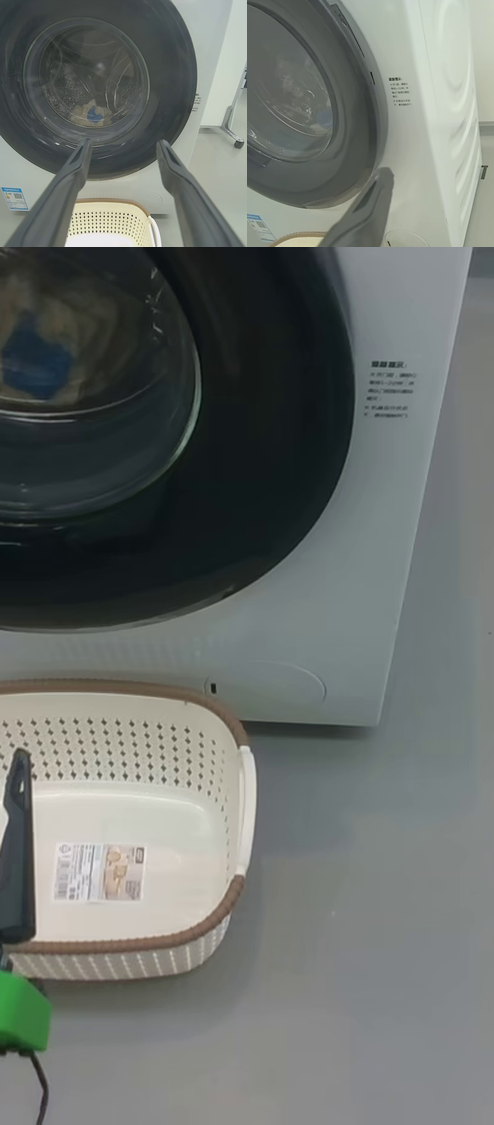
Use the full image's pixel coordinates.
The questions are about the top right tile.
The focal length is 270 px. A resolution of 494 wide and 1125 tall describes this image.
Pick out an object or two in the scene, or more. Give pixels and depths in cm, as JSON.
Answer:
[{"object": "washing machine", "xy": [445, 77], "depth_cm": 50.8}]

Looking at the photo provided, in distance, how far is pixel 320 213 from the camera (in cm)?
68.8

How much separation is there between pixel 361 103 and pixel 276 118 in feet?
1.078

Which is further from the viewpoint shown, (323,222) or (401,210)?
(323,222)

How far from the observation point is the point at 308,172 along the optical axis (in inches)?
23.35

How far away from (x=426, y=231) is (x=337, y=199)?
0.193 m

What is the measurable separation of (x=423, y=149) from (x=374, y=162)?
0.086 metres

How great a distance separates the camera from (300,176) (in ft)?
1.982

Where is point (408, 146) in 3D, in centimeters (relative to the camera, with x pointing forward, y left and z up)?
(47.7, -6.5, -3.9)

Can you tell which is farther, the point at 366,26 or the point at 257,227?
the point at 257,227

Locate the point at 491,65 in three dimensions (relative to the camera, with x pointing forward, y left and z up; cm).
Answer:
(95.1, -43.4, 21.8)

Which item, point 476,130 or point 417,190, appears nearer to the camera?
point 417,190

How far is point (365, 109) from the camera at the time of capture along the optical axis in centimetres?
43.8

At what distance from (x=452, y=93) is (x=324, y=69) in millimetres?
247

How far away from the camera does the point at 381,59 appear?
0.426 m

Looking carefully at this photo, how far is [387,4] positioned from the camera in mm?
384

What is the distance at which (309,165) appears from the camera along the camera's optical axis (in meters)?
0.597

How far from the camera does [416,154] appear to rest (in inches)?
18.81
